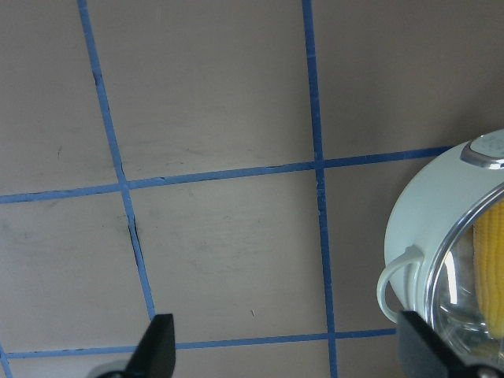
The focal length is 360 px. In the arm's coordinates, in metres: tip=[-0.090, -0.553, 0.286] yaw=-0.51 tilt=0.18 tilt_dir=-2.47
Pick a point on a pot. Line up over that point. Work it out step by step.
Pot: at (425, 228)
Where the gripper would land: (280, 175)
Error right in the image ≈ 0.130 m
Error up in the image ≈ -0.024 m
Image right, in the arm's axes = (cos(yaw), sin(yaw)) = (cos(-0.51), sin(-0.51)) = (0.873, -0.488)
Image up, in the arm's axes = (-sin(yaw), cos(yaw)) = (0.488, 0.873)
Move = error right × image right + error up × image up = 0.130 × (0.873, -0.488) + (-0.024) × (0.488, 0.873) = (0.102, -0.084) m
New position = tip + move = (-0.090, -0.553) + (0.102, -0.084) = (0.012, -0.637) m
Distance to move = √(0.102² + (-0.084)²) = 0.132 m
Lined up before moving (within 0.02 m)? 0.132 ≥ 0.02, so no
